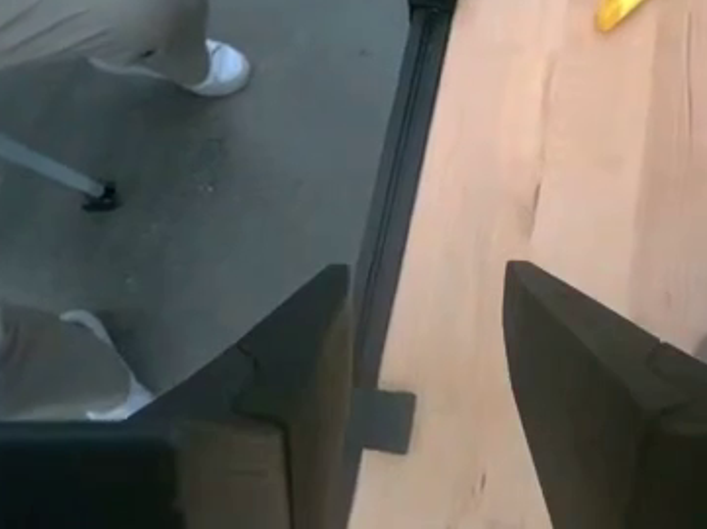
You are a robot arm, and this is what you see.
From the fingertips, the distance to the black frame rail located at x=402, y=212 comes to 7.8 inches.
